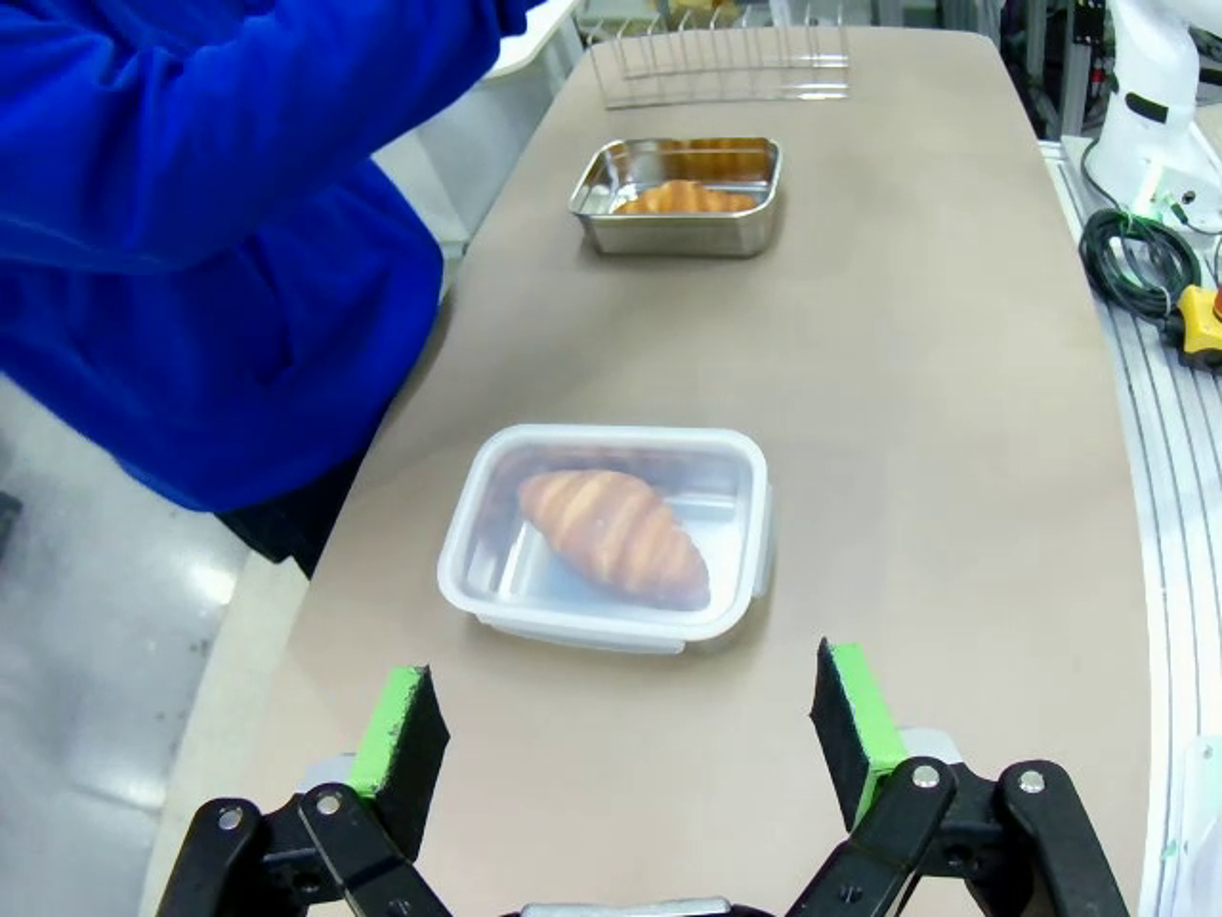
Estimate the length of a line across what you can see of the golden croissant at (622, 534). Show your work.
Real size ~ 6.8 cm
Edge pixels: (583, 574), (660, 497)
Size in the image = sqrt((660 - 583)**2 + (574 - 497)**2) = 109 px
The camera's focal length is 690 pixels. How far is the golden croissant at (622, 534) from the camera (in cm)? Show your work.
Distance from the camera = focal length * real size / size in the image = 690 * 6.8 / 109 = 43.0 cm
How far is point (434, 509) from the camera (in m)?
0.516
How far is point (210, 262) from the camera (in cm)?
40.8
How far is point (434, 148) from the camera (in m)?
1.844
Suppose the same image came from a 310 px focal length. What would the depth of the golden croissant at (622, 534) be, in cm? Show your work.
Distance from the camera = focal length * real size / size in the image = 310 * 6.8 / 109 = 19.3 cm
